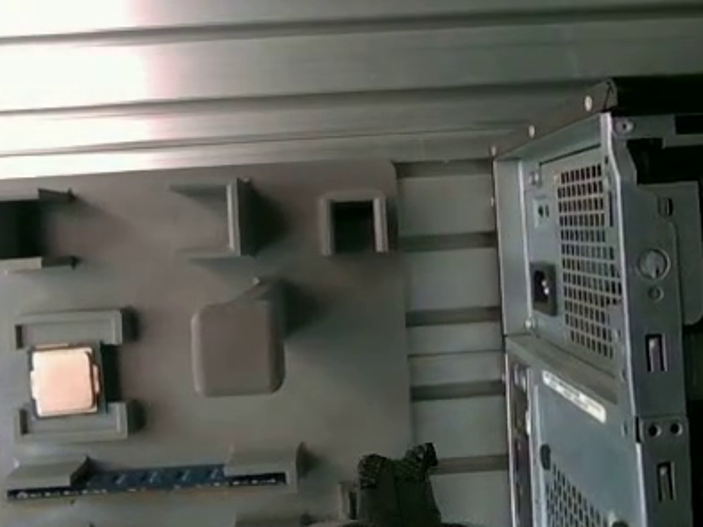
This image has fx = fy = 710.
As far as I can tell, point (x=158, y=128) is 14.9 in from the camera.
As far as I can tell, point (x=348, y=483) is 15.0 in from the camera.
As far as I can tell, point (x=323, y=115) is 14.9 in from the camera.
As far as I can tell, point (x=641, y=56) is 15.0 in from the camera.
As far as I can tell, point (x=504, y=328) is 14.9 in from the camera.
As far as I can tell, point (x=580, y=348) is 11.7 in from the camera.
Point (x=675, y=52) is at a depth of 15.0 in.
Straight-line distance, point (x=348, y=483) to point (x=158, y=128): 8.4 in.
